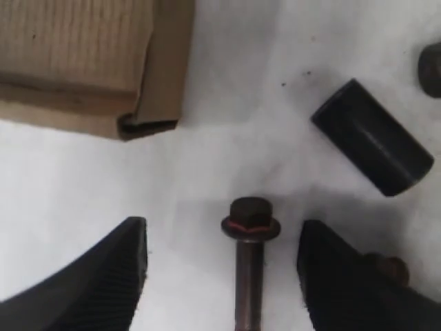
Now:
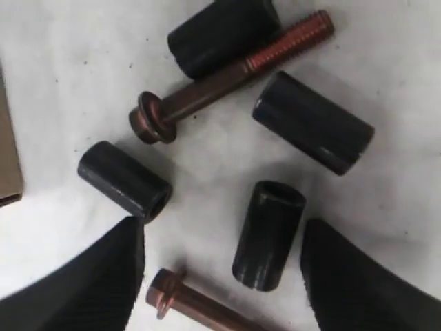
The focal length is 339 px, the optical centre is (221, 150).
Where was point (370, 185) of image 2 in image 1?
out of view
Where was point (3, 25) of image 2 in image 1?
out of view
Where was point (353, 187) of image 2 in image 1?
out of view
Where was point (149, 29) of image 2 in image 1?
out of view
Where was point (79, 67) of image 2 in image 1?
out of view
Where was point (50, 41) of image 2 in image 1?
out of view
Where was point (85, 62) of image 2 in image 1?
out of view
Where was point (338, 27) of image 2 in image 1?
out of view
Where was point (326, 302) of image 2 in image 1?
on the gripper
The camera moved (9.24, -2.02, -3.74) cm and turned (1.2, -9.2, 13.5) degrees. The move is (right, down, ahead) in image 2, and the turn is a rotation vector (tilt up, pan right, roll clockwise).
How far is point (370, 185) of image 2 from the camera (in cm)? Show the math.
Same point in image 1: out of view, so can't triangulate
Estimated depth: about 11.8 cm
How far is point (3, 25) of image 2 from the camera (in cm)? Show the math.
Same point in image 1: out of view, so can't triangulate
Estimated depth: about 16.2 cm
